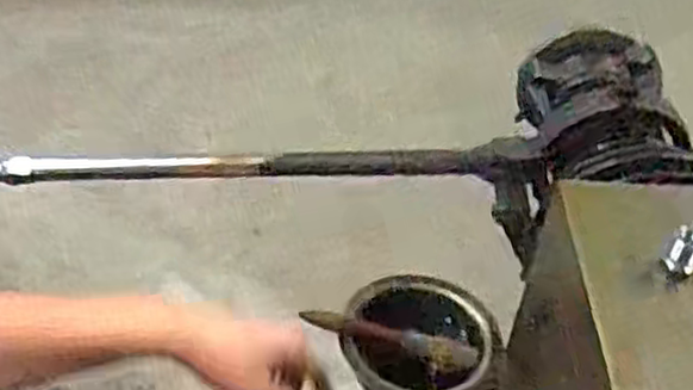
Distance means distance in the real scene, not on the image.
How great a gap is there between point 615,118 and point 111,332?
14.28 inches

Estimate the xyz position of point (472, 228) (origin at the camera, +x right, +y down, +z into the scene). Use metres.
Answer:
(0.110, 0.029, 0.757)

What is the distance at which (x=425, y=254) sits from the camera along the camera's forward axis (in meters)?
0.786

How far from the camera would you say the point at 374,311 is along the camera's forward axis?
2.455 ft

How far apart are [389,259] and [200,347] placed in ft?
0.923

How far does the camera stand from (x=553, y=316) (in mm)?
681

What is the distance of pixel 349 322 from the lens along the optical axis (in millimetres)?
731

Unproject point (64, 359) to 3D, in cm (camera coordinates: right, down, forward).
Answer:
(-16.9, 9.9, 52.3)

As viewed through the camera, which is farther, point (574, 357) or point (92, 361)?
point (574, 357)

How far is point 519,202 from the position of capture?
627 millimetres

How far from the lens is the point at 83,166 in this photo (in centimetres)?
64.6

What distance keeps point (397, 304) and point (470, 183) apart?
12.3 centimetres

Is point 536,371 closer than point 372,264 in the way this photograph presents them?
Yes

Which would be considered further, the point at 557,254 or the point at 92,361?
the point at 557,254

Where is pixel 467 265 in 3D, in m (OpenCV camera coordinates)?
(0.110, 0.064, 0.787)

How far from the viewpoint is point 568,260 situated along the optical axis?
0.652 metres

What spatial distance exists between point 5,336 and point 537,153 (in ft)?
1.228

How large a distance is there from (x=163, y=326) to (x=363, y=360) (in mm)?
240

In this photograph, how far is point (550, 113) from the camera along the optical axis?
2.074 ft

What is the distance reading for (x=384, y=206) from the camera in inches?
29.14

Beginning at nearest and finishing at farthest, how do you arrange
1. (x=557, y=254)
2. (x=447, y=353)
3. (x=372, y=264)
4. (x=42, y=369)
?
(x=42, y=369) → (x=557, y=254) → (x=447, y=353) → (x=372, y=264)

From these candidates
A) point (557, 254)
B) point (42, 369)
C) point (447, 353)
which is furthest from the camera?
point (447, 353)

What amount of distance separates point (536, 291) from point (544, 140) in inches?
4.86
